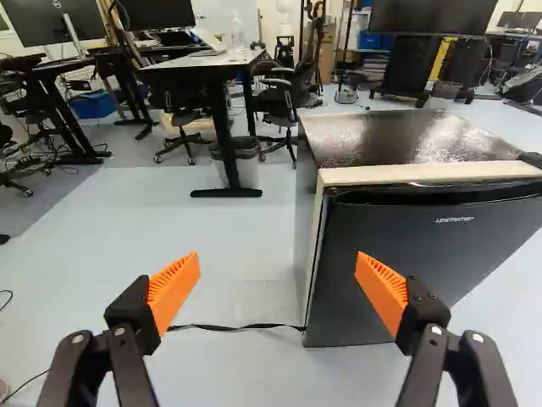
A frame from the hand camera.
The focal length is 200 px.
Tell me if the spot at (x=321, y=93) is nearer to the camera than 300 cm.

No.

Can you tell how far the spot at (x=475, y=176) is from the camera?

Somewhere near 34.7 cm.

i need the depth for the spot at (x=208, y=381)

The depth is 74.6 cm.

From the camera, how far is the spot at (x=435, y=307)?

Close to 11.2 cm.

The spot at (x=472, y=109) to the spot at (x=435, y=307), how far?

They're about 454.4 cm apart.

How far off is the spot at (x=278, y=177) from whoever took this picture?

Looks like 175.7 cm.

